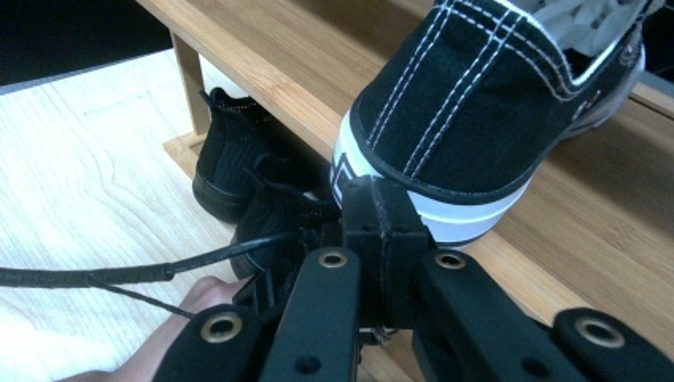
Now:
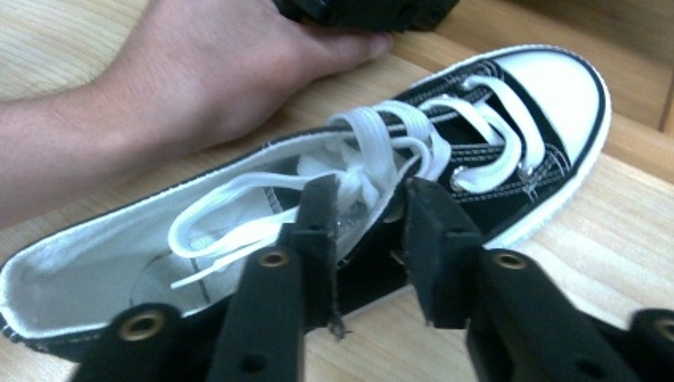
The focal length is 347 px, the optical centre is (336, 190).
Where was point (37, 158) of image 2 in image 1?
out of view
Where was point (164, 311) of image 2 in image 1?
on the gripper
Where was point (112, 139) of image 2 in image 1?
out of view
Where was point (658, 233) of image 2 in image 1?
out of view
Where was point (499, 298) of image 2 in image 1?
on the gripper
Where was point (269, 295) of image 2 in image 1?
on the gripper
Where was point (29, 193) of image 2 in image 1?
out of view
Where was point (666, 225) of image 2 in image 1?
out of view
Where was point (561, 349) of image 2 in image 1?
on the gripper
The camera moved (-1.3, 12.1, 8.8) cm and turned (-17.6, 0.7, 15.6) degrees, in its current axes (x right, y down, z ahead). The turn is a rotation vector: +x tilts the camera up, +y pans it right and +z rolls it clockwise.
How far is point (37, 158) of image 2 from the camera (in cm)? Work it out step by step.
Same point in image 1: out of view, so can't triangulate
Depth: about 11.4 cm
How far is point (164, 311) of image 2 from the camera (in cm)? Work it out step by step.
Same point in image 1: it moves with the camera, so can't triangulate
Depth: about 5.9 cm
